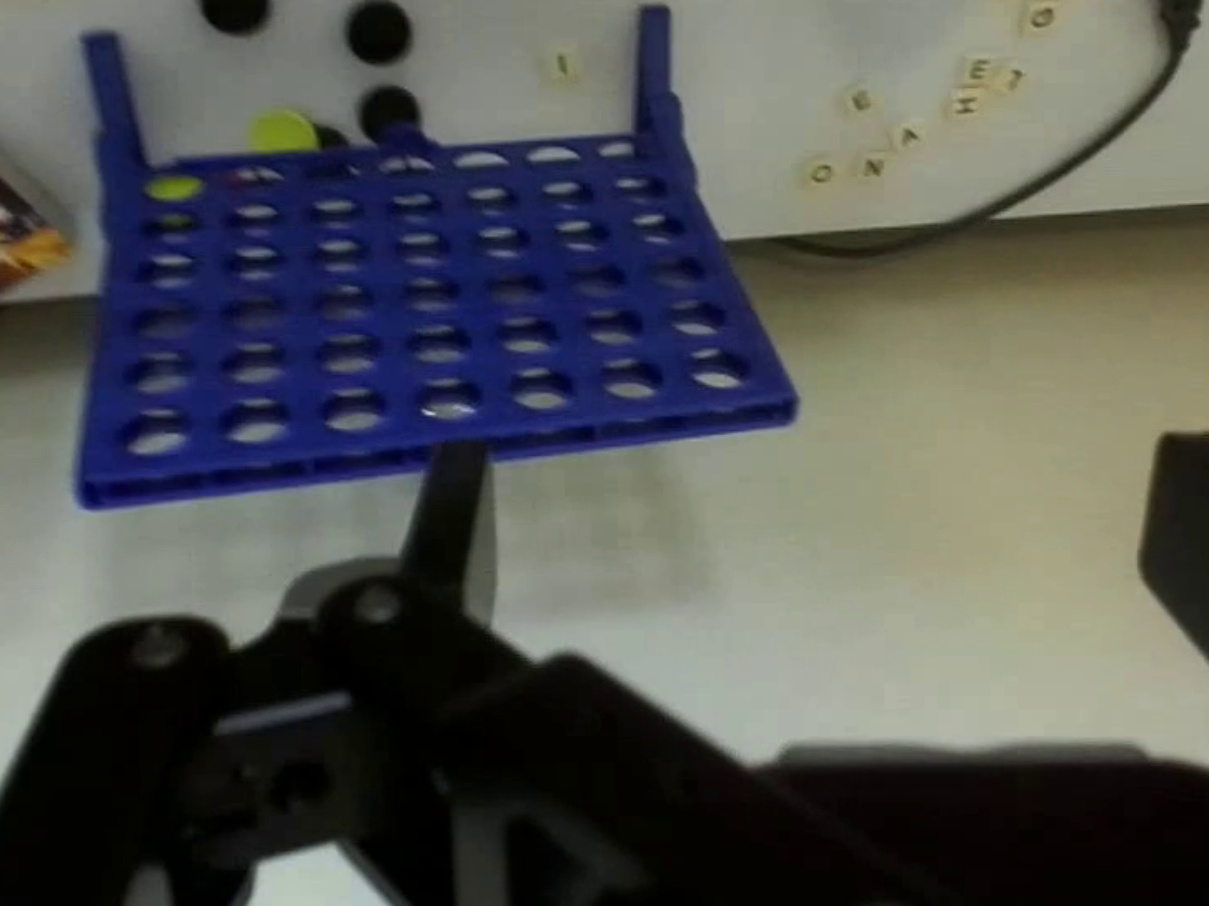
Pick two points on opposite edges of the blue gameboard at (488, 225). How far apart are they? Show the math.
Real size: about 24.3 cm
Endpoints: (104, 273), (699, 199)
Size in pixels = sqrt((699 - 104)^2 + (273 - 199)^2) = 600 px
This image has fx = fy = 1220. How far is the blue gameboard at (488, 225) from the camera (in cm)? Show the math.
Distance = focal length * real size / size in pixels = 1220 * 24.3 / 600 = 49.4 cm
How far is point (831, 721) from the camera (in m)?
0.54
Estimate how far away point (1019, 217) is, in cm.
81.4
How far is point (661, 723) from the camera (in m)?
0.09
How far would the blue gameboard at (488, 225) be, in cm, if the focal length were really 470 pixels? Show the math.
Distance = focal length * real size / size in pixels = 470 * 24.3 / 600 = 19.0 cm
